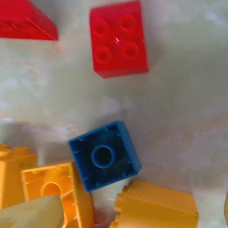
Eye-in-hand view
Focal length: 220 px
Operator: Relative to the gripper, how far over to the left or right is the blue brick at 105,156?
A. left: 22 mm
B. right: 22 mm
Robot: A
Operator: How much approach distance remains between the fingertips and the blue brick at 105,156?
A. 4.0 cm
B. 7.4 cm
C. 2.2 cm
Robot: A
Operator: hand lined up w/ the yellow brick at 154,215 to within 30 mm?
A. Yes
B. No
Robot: A
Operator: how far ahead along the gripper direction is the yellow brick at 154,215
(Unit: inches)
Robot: 0.4 in
